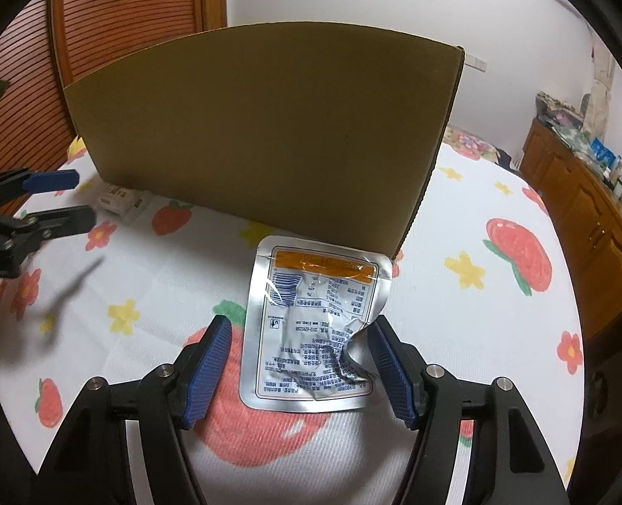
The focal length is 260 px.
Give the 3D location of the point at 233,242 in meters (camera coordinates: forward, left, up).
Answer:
(0.156, 0.049, 0.006)

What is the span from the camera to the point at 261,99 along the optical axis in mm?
91

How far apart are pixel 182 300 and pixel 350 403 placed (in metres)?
0.103

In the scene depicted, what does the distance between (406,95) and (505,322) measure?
0.142 meters

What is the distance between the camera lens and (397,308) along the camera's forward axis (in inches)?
5.16

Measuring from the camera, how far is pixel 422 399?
0.064 m

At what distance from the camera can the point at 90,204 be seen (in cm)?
18.5

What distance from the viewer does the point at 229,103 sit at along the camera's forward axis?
0.096m

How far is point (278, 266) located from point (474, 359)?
0.386 ft

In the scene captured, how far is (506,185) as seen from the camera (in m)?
0.222

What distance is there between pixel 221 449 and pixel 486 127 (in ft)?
7.331

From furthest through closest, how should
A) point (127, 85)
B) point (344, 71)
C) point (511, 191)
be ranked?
point (511, 191)
point (127, 85)
point (344, 71)

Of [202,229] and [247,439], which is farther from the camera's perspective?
[202,229]

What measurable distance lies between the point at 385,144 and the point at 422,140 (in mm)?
15

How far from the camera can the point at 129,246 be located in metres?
0.152

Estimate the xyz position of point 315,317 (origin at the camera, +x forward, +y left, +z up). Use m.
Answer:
(0.105, -0.002, -0.027)

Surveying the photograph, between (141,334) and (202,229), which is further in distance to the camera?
(202,229)

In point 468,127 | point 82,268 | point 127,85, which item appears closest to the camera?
point 127,85

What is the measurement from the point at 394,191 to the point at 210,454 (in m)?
0.143

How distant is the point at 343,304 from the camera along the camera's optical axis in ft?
0.353

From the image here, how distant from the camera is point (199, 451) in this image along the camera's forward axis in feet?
0.261

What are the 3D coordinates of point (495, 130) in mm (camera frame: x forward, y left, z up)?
(1434, -1456, 947)

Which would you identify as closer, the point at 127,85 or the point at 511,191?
the point at 127,85
